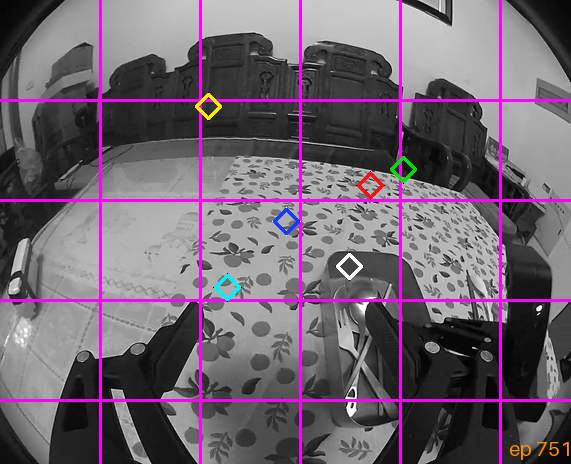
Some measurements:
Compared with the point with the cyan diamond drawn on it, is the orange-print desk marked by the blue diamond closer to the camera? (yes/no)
No.
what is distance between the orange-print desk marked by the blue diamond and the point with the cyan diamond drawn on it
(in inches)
6.7
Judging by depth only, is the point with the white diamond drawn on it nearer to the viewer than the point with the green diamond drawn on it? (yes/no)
Yes.
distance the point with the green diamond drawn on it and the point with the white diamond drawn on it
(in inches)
38.6
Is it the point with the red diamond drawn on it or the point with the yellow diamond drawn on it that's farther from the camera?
point with the yellow diamond drawn on it
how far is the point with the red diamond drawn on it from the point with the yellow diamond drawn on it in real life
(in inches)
42.5
